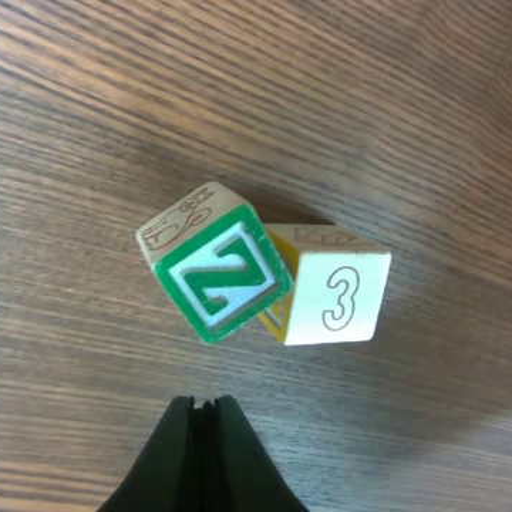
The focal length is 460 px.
The width across the block at (212, 256) works out to 3.0cm.
The camera sees the block at (212, 256) at a depth of 11.8cm.
